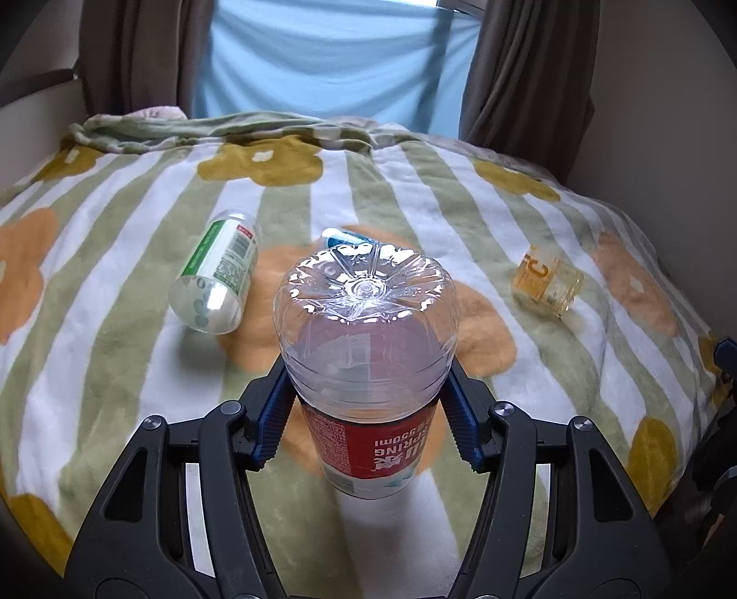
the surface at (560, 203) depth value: 53 cm.
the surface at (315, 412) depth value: 8 cm.
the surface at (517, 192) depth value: 53 cm.
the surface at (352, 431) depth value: 8 cm.
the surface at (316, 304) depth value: 8 cm.
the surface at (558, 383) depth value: 20 cm.
